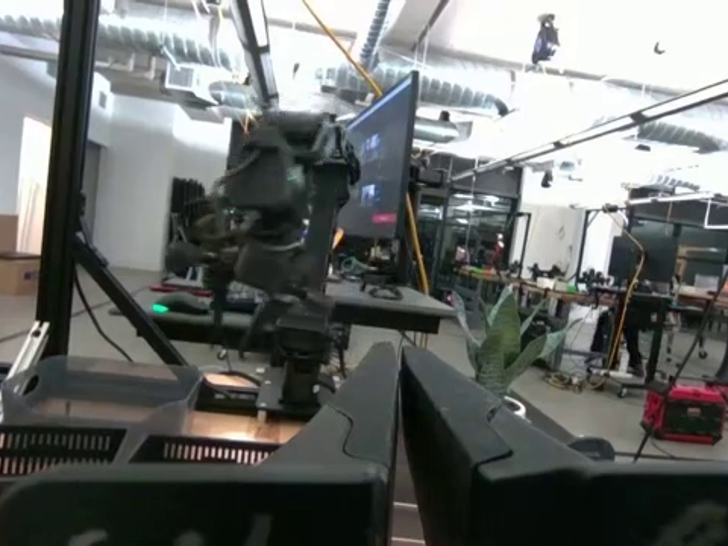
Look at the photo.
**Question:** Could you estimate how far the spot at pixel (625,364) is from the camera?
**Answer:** 161.8 inches

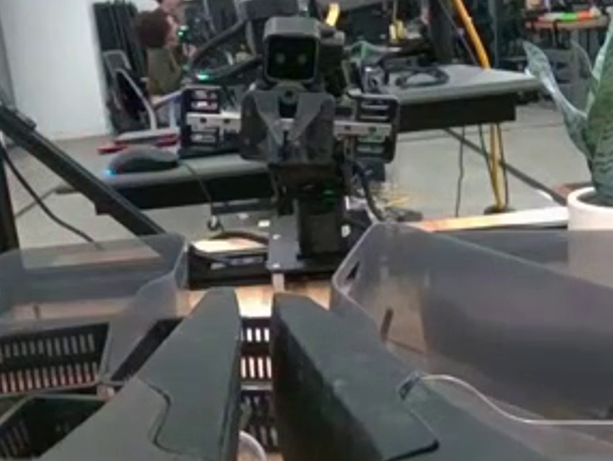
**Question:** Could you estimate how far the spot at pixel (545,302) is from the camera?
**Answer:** 18.5 inches

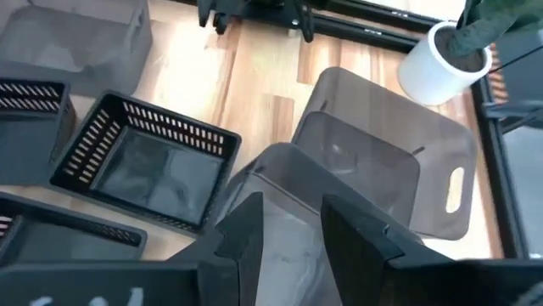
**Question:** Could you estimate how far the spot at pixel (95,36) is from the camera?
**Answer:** 14.8 inches

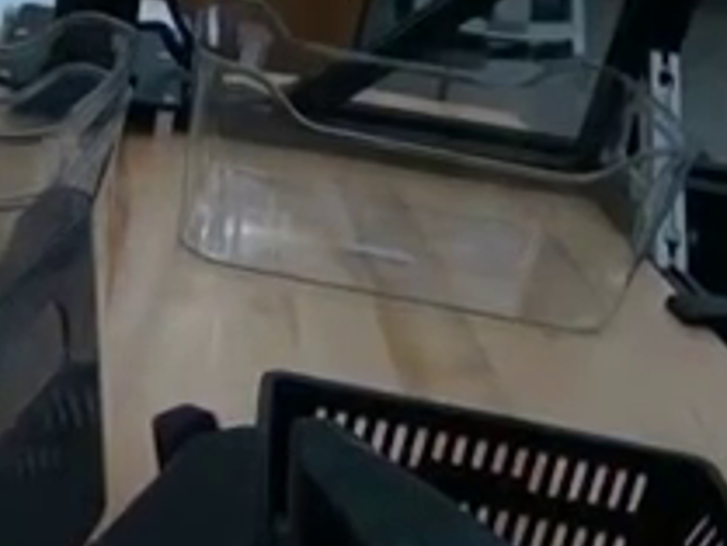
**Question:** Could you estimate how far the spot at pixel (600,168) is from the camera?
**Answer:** 30.6 inches

